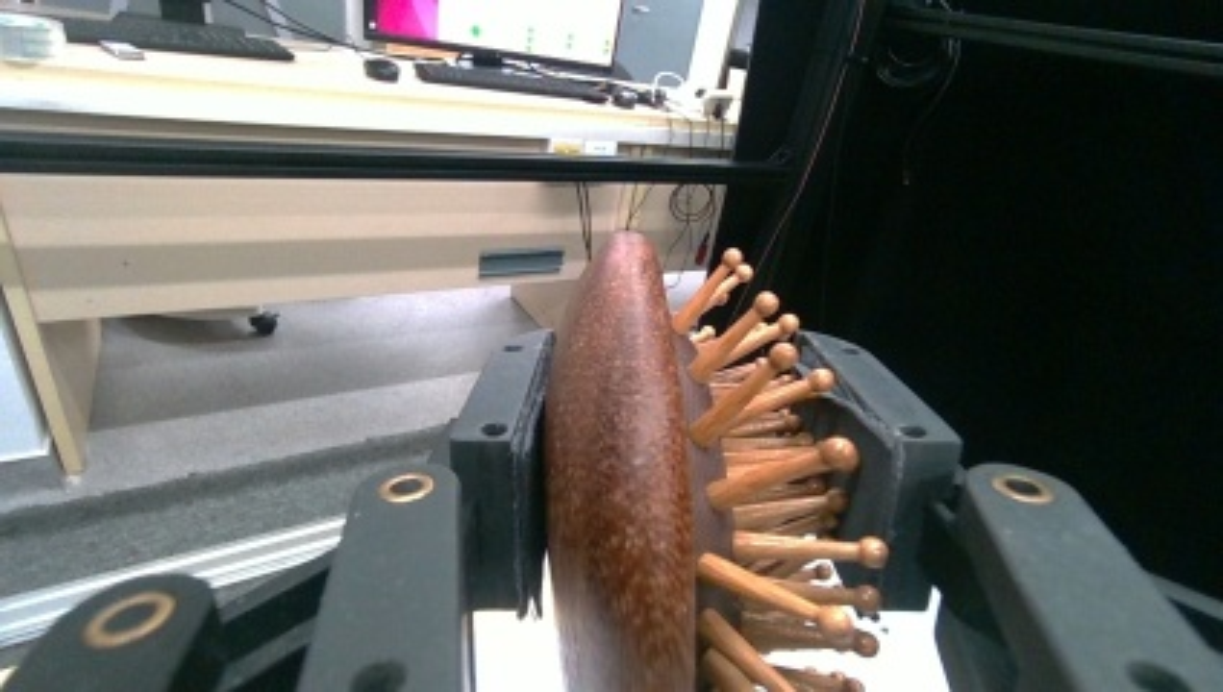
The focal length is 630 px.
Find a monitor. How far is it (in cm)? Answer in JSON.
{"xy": [555, 33], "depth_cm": 155.0}
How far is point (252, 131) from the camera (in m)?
1.039
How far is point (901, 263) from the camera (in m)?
1.359
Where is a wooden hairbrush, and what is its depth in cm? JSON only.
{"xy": [656, 482], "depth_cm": 7.0}
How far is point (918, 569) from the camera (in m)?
0.081
